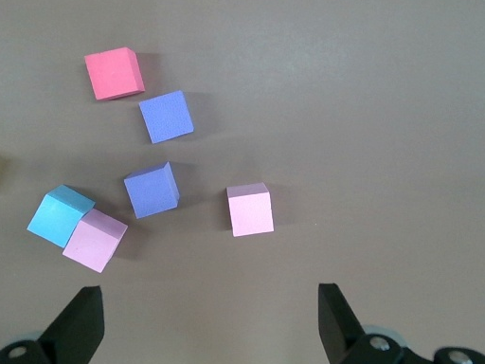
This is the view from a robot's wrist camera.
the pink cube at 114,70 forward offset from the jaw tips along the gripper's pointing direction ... 35 cm
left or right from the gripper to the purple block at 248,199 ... right
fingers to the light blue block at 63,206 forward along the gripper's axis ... 36 cm
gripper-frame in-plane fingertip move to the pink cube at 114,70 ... 15 cm left, then 14 cm up
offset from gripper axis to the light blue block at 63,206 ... 23 cm left, then 5 cm down
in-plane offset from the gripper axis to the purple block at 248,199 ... 3 cm right, then 4 cm down
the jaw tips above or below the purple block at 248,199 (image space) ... below
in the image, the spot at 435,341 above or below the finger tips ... below
